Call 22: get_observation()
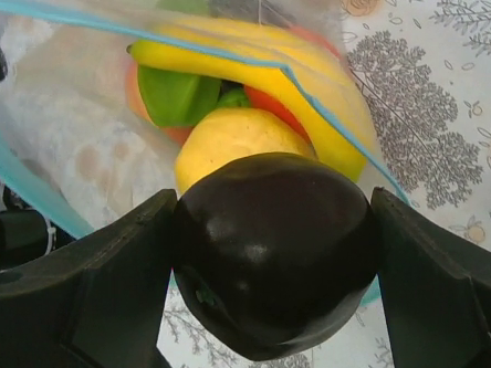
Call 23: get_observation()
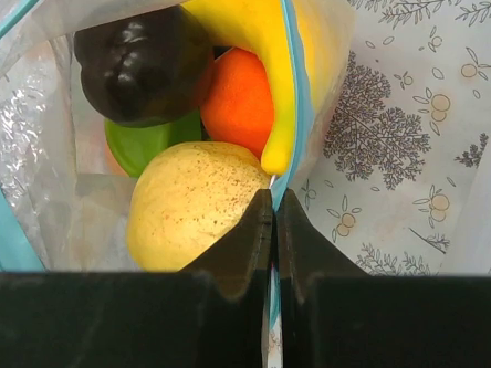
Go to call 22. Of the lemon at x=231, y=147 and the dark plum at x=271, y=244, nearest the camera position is the dark plum.
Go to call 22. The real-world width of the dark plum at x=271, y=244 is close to 5.9 centimeters.
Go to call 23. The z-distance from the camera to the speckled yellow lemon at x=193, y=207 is 17.4 centimeters.
